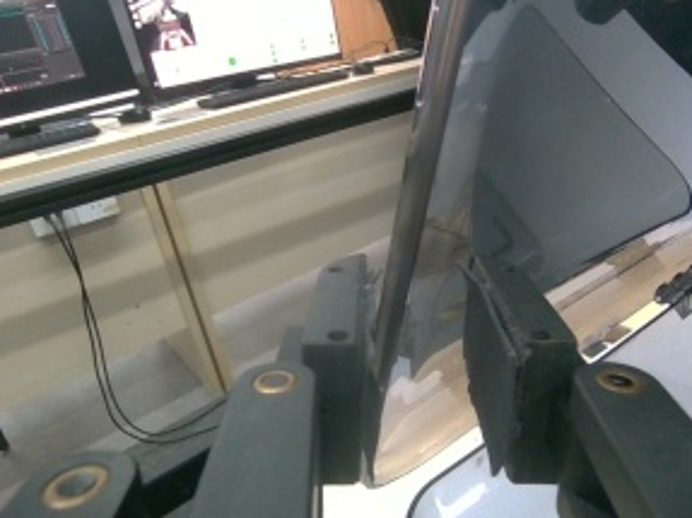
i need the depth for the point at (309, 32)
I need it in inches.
About 64.0 inches
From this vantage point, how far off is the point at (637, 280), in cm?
About 19.1 centimeters
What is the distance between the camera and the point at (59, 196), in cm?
About 79.8 centimeters
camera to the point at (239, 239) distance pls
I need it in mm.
About 1397 millimeters
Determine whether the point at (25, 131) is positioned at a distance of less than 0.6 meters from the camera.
No
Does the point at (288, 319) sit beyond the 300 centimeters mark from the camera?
No
